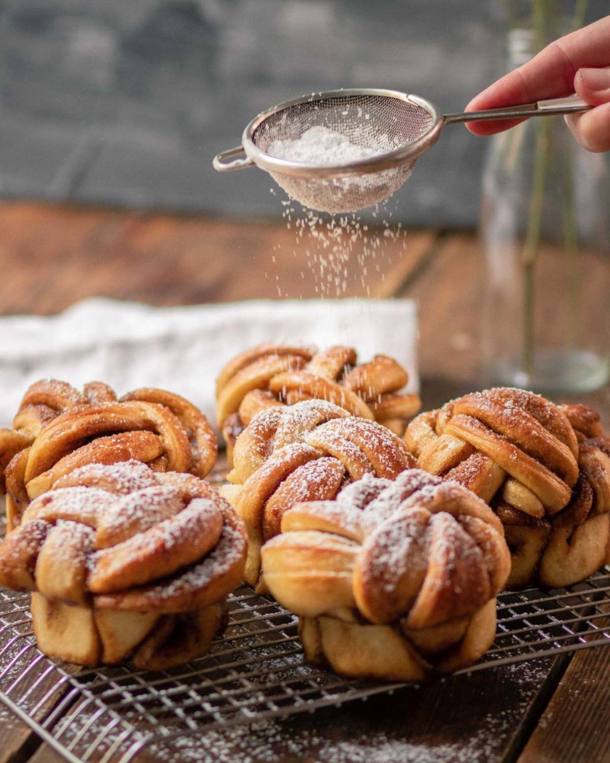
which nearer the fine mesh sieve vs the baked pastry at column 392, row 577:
the baked pastry
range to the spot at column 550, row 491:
54 cm
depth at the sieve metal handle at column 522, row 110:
58 cm
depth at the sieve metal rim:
56 cm
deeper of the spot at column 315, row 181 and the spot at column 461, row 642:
the spot at column 315, row 181
